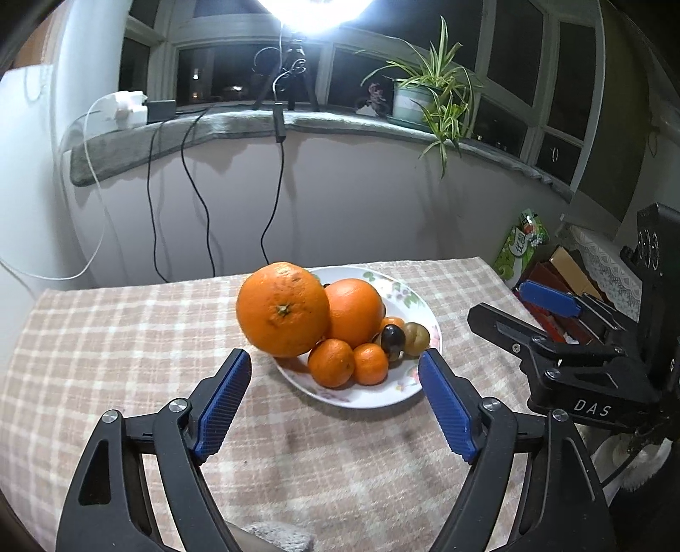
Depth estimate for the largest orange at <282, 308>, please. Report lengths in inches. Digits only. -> 6.9
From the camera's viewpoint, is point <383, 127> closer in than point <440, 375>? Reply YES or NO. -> NO
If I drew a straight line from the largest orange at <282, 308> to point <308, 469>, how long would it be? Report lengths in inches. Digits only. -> 5.0
